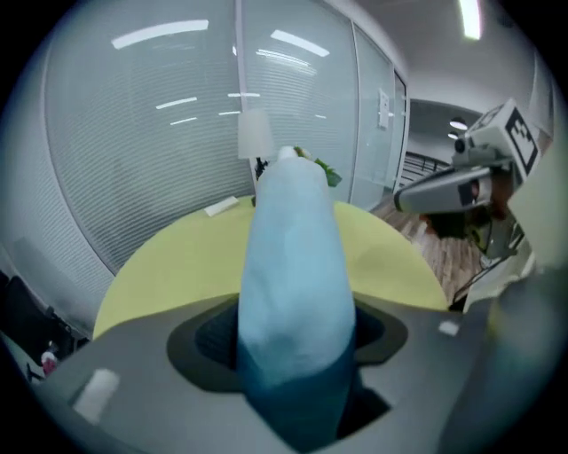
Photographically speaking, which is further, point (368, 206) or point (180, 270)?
point (368, 206)

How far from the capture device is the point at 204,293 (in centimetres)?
24.8

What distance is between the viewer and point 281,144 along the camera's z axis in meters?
0.762

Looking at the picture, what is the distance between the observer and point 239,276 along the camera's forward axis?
28.7cm

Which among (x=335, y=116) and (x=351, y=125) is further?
(x=351, y=125)

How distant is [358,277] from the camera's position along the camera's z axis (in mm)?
259

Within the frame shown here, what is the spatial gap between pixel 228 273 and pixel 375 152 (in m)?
2.048

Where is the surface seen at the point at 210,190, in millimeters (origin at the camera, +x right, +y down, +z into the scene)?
(-414, -202, 662)

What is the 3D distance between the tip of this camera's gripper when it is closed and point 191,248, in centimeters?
41.1

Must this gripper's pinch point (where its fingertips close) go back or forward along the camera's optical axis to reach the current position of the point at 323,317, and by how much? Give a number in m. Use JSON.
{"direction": "back", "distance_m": 0.056}

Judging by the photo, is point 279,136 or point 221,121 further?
point 279,136

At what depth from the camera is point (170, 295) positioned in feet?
0.773

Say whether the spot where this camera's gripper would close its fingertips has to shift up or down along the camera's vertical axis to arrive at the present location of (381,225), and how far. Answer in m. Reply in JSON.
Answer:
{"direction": "up", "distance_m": 0.058}

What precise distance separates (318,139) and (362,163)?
791 mm

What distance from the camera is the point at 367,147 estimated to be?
128.2 cm

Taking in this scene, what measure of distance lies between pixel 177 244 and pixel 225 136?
22.28 inches

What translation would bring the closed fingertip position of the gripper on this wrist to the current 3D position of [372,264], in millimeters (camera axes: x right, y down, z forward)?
(197, 37, 173)

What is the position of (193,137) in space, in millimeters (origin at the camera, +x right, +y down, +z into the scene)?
(-449, -429, 495)

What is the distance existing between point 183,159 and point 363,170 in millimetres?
1729

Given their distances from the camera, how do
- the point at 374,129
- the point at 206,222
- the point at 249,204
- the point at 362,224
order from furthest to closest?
the point at 374,129 > the point at 249,204 > the point at 206,222 > the point at 362,224

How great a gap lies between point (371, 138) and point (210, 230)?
184.8cm

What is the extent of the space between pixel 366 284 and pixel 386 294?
46 millimetres

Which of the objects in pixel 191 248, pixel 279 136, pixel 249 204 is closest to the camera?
pixel 191 248

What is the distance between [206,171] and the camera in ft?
1.992

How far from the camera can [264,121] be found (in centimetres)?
41.4

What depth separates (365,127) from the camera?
1112 millimetres

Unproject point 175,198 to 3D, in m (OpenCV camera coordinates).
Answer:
(-0.576, -0.149, 0.569)
